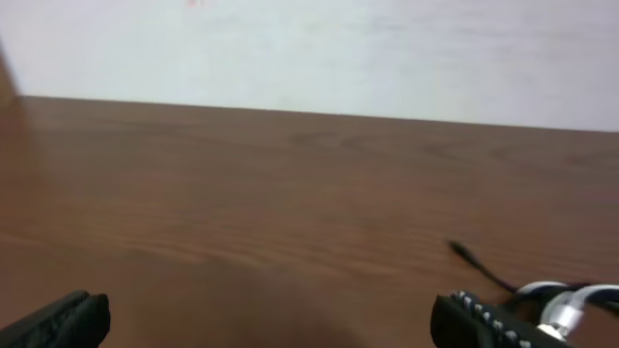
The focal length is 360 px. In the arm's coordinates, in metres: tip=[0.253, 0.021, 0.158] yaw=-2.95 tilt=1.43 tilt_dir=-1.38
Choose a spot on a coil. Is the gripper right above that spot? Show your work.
Coil: pixel (560, 302)
Spot straight below the gripper: below the picture
Gap right in the picture ≈ 0.229 m
Gap up in the picture ≈ 0.115 m
Picture right, in the arm's axes = (cos(yaw), sin(yaw)) = (cos(-2.95), sin(-2.95)) = (-0.982, -0.190)
Picture up, in the arm's axes = (-sin(yaw), cos(yaw)) = (0.190, -0.982)
Move = gap right × picture right + gap up × picture up = 0.229 × (-0.982, -0.190) + 0.115 × (0.190, -0.982) = (-0.203, -0.156) m
Target = tip + move = (0.253, 0.021) + (-0.203, -0.156) = (0.050, -0.135) m
Distance to move = √((-0.203)² + (-0.156)²) = 0.256 m
Lined up (within 0.02 m)? 0.256 ≥ 0.02, so no
